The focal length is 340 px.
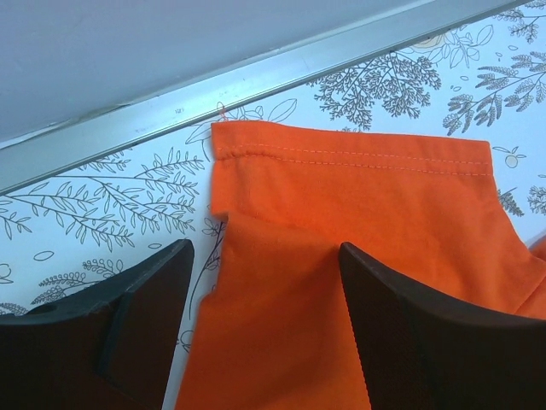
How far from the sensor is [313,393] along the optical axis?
14.9cm

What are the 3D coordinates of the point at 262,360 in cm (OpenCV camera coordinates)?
(-0.2, 6.7, 14.8)

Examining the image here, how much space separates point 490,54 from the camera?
21.2 cm

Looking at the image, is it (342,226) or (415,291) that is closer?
(415,291)

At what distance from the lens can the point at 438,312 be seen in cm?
7.2

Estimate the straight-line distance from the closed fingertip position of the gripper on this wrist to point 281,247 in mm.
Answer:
10

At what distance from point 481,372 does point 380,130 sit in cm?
15.3

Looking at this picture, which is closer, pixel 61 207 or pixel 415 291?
pixel 415 291

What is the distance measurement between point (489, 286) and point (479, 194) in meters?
0.048

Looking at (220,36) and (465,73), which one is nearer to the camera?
(220,36)

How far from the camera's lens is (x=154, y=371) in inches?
4.07

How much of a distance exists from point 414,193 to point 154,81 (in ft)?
0.488

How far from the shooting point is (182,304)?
0.450ft

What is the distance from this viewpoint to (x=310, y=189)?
0.167 metres

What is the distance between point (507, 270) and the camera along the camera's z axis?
173 millimetres

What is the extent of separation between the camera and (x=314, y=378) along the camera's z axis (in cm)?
15.1

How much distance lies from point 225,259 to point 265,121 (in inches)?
2.83

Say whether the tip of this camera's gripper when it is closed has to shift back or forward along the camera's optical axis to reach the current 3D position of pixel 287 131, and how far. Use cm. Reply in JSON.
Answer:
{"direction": "forward", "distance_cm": 2.2}

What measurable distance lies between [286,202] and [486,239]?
10.8cm

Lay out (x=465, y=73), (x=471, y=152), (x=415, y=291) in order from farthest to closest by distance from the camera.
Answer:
(x=465, y=73), (x=471, y=152), (x=415, y=291)

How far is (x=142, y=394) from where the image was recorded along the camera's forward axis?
0.094 m

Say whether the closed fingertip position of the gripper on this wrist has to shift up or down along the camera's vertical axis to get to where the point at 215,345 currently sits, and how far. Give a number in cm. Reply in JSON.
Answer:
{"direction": "down", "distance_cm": 4.3}

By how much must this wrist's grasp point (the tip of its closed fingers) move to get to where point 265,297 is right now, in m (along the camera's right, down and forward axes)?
(0.001, 0.023, 0.003)

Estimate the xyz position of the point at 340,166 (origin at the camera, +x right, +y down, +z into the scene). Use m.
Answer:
(0.038, -0.021, 0.170)

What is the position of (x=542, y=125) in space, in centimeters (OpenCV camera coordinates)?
(17.2, -5.1, 20.7)

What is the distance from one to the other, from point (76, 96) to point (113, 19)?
40 mm

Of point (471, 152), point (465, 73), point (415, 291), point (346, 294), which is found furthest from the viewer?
point (465, 73)
